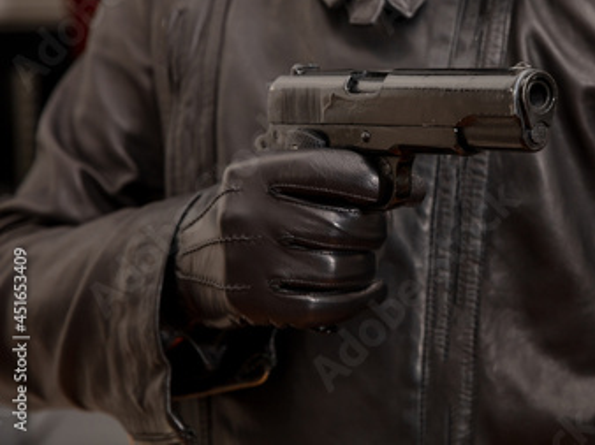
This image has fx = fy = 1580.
Q: Tell me which of pixel (71, 259) and the pistol sits nearer to the lens.
A: The pistol.
Q: Check: the leather glove nearer than 200 cm to camera? Return a boolean.
A: True
Q: Let me check the distance from the leather glove at (284, 241) to the pistol at (411, 113). Roughly is fine.
A: 13 cm.
Q: Give me the range from the camera to pixel (435, 197). Roughly is fine.
A: 105 cm.
Q: Compute the depth of pixel (66, 271) in camera coordinates. Roughly is fine.
A: 113 cm.
Q: Quick one: depth of pixel (80, 338)? Roughly is fine.
A: 111 cm.
